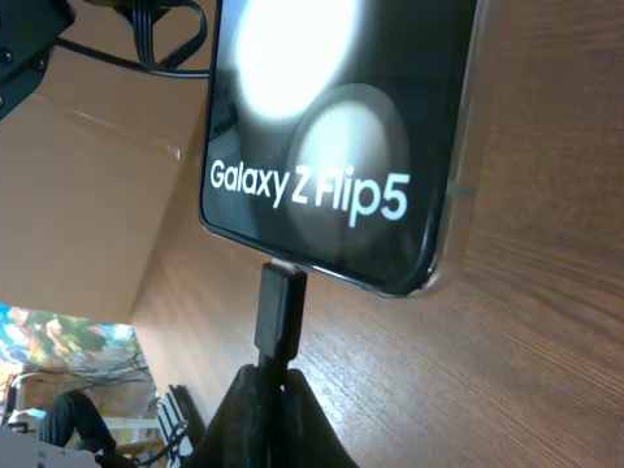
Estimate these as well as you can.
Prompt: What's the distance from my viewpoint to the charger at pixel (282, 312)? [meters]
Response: 0.090 m

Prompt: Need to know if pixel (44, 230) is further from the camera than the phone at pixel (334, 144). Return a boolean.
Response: true

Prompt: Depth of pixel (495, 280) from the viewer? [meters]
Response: 0.297 m

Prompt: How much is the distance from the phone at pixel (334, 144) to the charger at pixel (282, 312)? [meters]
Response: 0.037 m

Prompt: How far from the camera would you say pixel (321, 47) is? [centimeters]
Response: 7.8 cm

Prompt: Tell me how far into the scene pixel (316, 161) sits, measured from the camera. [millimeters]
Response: 78 mm

